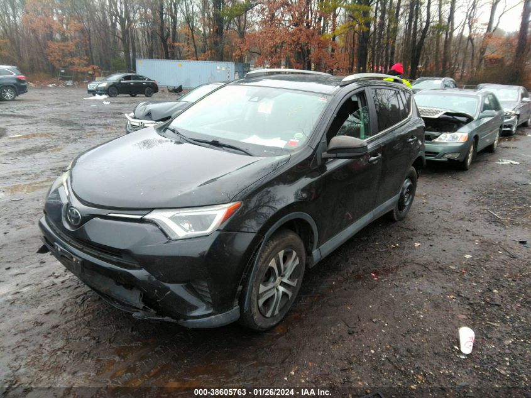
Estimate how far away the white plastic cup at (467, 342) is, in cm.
291.6
